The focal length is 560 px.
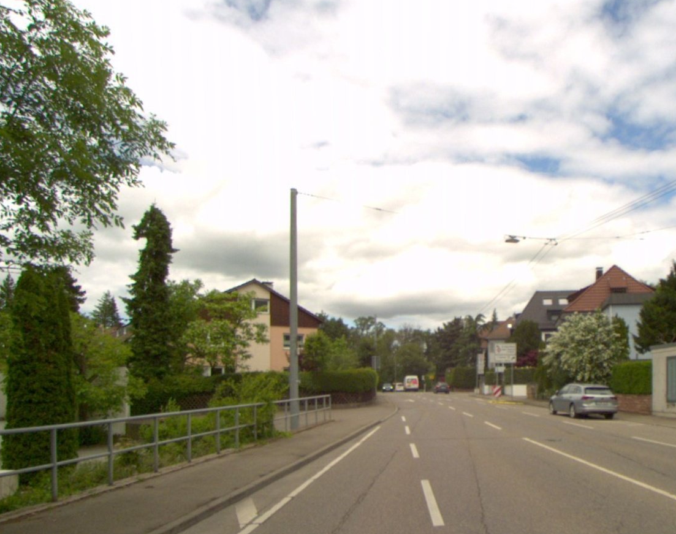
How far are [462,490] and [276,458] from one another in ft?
17.4

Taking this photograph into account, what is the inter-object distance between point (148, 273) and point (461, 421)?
18800 millimetres

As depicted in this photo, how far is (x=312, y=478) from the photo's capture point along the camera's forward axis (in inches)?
392

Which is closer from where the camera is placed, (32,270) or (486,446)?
(32,270)

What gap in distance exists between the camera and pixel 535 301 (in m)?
67.0

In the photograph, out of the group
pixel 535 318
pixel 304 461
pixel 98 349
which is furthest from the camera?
pixel 535 318

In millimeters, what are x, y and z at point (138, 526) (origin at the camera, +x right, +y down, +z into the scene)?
(-2347, 3095, 6644)

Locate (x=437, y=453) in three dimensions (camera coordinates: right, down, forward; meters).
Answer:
(2.40, 4.38, 12.56)

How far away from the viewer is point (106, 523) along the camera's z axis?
6.76 m

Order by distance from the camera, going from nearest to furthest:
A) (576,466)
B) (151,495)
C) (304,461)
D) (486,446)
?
(151,495) < (576,466) < (304,461) < (486,446)

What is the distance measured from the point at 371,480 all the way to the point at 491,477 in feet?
7.05

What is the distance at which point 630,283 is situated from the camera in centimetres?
4829

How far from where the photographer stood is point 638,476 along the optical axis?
27.6 ft

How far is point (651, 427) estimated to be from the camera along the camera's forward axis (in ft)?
58.8

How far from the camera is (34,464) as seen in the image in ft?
50.3

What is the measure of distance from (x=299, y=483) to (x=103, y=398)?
1397 centimetres

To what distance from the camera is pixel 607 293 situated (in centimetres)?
4826

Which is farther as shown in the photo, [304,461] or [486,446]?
[486,446]

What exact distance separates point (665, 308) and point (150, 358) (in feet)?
91.9

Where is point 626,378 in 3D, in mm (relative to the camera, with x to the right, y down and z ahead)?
(13530, 4955, 23821)

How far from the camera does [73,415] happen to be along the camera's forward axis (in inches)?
651

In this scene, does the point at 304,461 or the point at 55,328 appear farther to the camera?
the point at 55,328

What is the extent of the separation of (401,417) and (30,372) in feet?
49.2
